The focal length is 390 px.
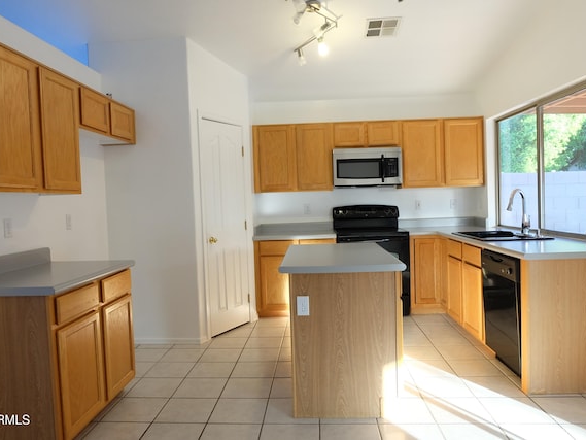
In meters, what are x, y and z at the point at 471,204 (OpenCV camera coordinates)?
(2.17, -0.19, 4.79)

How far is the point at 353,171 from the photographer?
4.44 metres

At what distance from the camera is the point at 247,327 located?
13.0ft

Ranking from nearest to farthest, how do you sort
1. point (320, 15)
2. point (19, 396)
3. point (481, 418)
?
point (19, 396), point (481, 418), point (320, 15)

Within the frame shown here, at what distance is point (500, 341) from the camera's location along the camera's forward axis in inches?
112

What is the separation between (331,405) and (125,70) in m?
3.14

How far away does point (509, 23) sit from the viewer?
11.3 ft

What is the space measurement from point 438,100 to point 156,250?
3.64 m

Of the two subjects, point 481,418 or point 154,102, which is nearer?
point 481,418

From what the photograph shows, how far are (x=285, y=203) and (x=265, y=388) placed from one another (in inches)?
101

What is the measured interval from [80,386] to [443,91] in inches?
179

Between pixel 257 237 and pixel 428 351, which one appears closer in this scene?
pixel 428 351

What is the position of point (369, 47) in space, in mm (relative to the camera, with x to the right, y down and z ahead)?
(720, -1627, 3697)

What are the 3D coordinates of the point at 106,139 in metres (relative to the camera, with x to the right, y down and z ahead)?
(-1.53, -0.66, 3.16)

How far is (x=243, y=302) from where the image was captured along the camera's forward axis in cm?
401

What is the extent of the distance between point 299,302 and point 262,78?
2.83 metres

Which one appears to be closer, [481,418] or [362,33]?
[481,418]

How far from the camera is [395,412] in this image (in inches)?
88.2

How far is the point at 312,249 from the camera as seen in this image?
2751mm

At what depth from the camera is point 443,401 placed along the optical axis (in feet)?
7.87

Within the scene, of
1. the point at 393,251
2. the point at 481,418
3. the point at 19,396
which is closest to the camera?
the point at 19,396

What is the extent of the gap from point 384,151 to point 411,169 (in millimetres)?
374

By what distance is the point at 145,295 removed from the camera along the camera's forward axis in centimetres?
347
